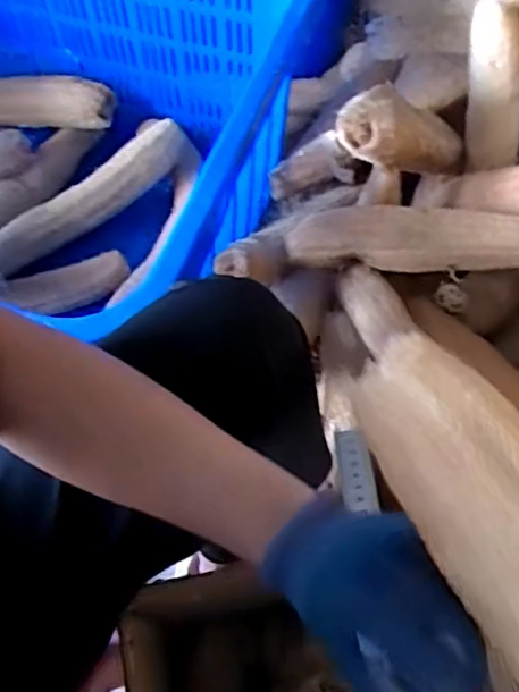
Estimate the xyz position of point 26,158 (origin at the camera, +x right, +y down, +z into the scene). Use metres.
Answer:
(-0.346, -0.279, 0.987)

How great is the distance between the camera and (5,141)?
3.207ft

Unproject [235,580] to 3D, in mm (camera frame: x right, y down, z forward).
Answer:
(-19, 189, 535)

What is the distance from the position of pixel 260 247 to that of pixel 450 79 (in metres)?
0.345

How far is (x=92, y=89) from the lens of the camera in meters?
0.991

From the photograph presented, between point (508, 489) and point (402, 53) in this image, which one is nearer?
point (508, 489)

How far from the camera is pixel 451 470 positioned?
10.77 inches

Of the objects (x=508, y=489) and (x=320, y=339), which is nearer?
(x=508, y=489)

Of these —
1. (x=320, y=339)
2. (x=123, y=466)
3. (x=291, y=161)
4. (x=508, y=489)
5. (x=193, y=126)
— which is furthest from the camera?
(x=193, y=126)

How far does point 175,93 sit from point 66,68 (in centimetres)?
18.9

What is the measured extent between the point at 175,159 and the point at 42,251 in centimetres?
23.8

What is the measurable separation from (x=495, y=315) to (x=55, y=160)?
704mm

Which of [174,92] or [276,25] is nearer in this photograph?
[276,25]

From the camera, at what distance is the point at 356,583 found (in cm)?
31.2

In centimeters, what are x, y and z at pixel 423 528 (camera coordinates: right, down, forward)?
(7.2, 8.0, 29.1)

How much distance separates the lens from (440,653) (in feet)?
0.949

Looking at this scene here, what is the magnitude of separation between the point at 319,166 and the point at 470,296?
274 mm

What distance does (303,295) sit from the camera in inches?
33.61

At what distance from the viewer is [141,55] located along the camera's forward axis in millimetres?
973

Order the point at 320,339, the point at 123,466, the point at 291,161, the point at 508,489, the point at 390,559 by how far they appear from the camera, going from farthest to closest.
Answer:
1. the point at 291,161
2. the point at 320,339
3. the point at 123,466
4. the point at 390,559
5. the point at 508,489

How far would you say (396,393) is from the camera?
0.950 ft

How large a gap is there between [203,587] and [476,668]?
0.279 m

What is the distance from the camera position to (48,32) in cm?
99.2
